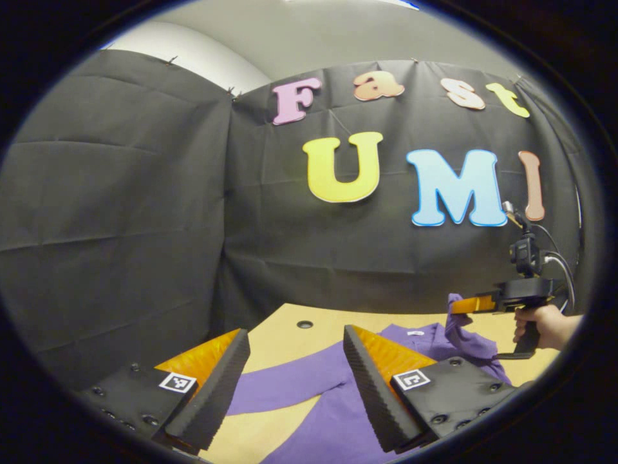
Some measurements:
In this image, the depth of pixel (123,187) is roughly 51.9 centimetres.
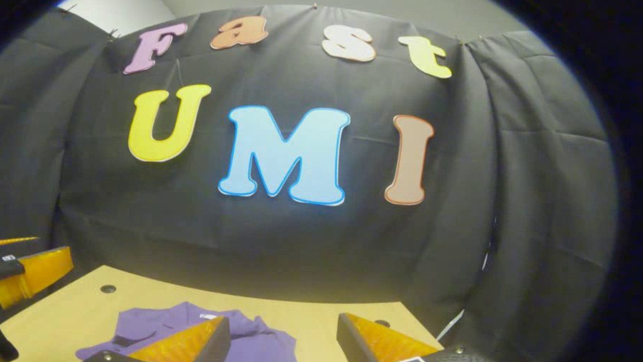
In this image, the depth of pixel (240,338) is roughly 37.1 centimetres.
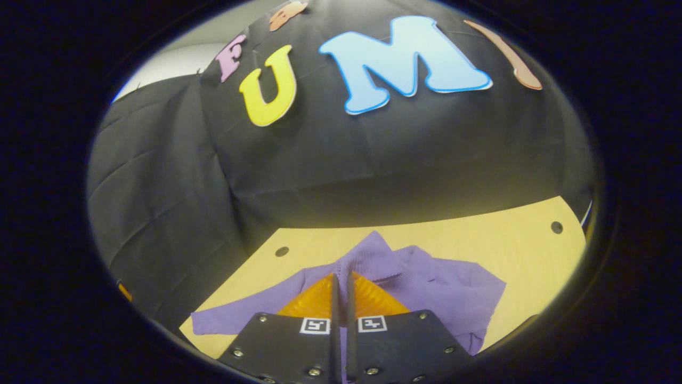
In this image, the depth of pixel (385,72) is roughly 27.3 centimetres.
